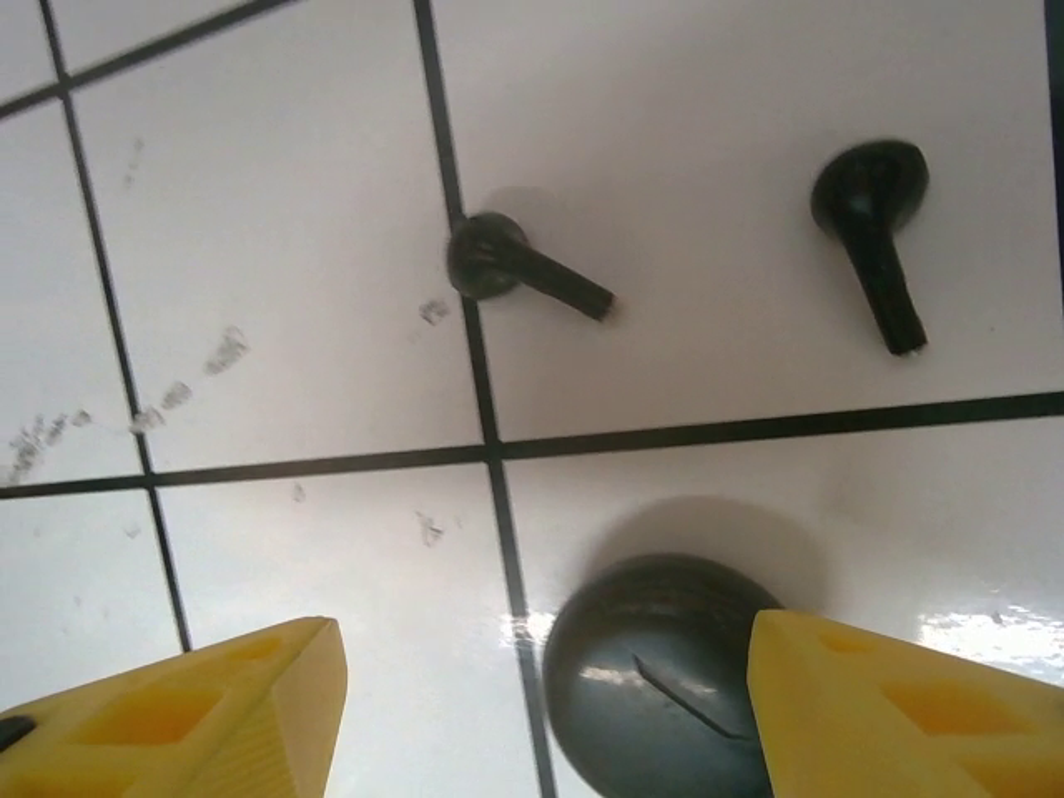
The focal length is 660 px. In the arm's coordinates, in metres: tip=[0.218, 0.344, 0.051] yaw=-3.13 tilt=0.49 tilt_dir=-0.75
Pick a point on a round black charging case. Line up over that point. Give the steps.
Round black charging case: pixel (665, 675)
Going straight down, the gripper lands at: (614, 558)
Offset right in the image ≈ 0.012 m
Offset up in the image ≈ -0.018 m
Image right, in the arm's axes = (cos(yaw), sin(yaw)) = (cos(-3.13), sin(-3.13)) = (-1.000, -0.012)
Image up, in the arm's axes = (-sin(yaw), cos(yaw)) = (0.012, -1.000)
Move = offset right × image right + offset up × image up = 0.012 × (-1.000, -0.012) + (-0.018) × (0.012, -1.000) = (-0.012, 0.018) m
New position = tip + move = (0.218, 0.344) + (-0.012, 0.018) = (0.206, 0.362) m
Distance to move = √((-0.012)² + 0.018²) = 0.022 m
Already lined up (within 0.02 m)? 0.022 ≥ 0.02, so no
